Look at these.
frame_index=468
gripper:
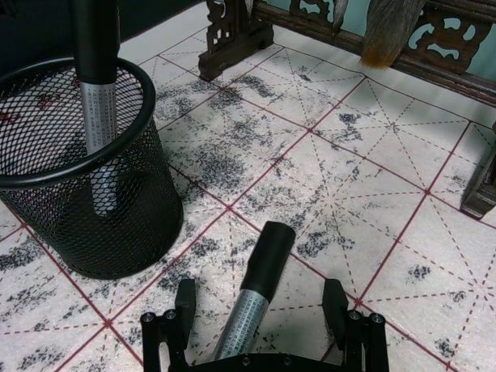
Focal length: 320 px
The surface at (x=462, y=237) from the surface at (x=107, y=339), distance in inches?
8.7
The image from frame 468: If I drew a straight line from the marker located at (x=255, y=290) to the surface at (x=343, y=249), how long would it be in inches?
2.6
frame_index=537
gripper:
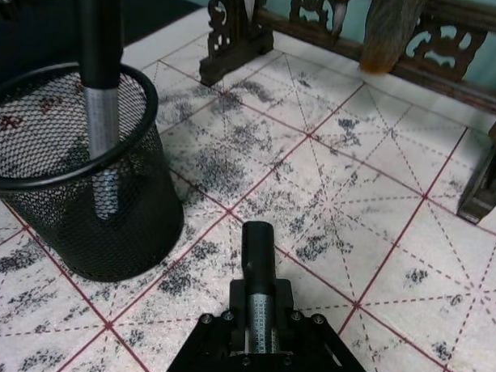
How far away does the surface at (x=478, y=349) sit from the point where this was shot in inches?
6.5
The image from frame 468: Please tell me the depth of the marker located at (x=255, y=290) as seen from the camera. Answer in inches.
6.7
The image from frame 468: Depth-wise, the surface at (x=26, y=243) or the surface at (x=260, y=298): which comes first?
surface at (x=260, y=298)
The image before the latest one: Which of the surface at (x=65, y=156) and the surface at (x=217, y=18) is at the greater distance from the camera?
surface at (x=217, y=18)
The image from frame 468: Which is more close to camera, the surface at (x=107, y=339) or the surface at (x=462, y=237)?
surface at (x=107, y=339)
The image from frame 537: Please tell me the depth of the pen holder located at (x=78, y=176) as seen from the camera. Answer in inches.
4.6
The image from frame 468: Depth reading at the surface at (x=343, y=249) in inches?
7.9
